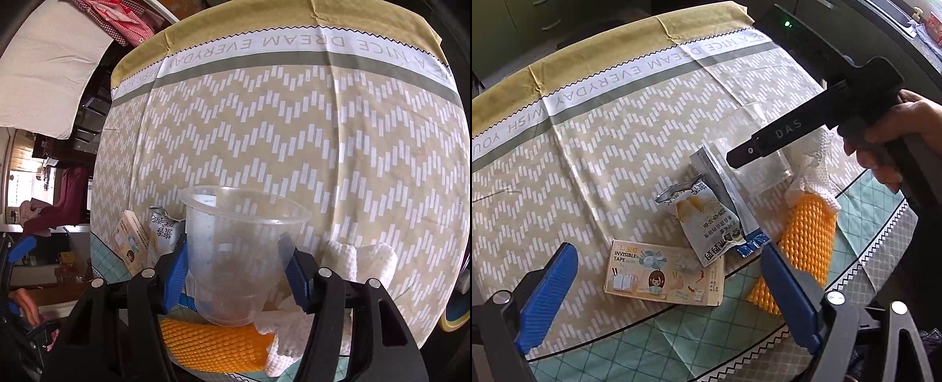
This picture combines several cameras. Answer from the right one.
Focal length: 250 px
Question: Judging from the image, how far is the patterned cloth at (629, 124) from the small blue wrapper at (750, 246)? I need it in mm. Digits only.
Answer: 209

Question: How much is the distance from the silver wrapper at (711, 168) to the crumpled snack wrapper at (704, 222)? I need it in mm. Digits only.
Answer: 58

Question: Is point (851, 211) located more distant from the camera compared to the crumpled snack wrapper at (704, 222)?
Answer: Yes

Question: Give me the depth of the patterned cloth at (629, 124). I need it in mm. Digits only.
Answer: 307

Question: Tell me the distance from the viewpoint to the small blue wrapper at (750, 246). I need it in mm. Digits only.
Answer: 259

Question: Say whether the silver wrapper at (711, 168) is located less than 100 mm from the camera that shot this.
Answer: No

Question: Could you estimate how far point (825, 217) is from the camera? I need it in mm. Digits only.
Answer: 264

